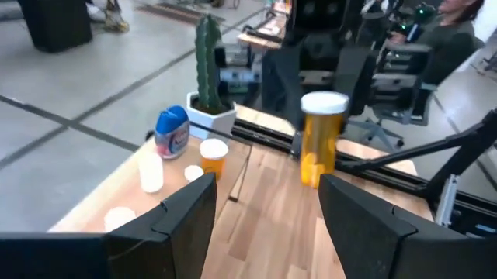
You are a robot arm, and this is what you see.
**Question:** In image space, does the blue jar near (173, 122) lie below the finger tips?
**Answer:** No.

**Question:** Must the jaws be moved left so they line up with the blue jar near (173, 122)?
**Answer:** yes

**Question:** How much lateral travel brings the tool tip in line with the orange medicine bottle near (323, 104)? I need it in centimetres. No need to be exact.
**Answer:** Roughly 3 cm to the right for the orange medicine bottle near (323, 104).

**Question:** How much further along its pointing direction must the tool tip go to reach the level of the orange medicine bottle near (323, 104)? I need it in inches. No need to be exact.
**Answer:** 2 in or so.

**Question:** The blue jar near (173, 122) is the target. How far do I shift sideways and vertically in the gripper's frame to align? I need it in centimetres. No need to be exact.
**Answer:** The sideways and vertical offset from the gripper's axis to the blue jar near (173, 122) is 14 cm to the left and 6 cm down.

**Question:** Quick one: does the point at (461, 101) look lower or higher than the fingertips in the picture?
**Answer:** In the picture, the point at (461, 101) appears higher than the fingertips.

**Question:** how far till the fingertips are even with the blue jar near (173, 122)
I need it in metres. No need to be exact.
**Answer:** Something like 0.32 m.

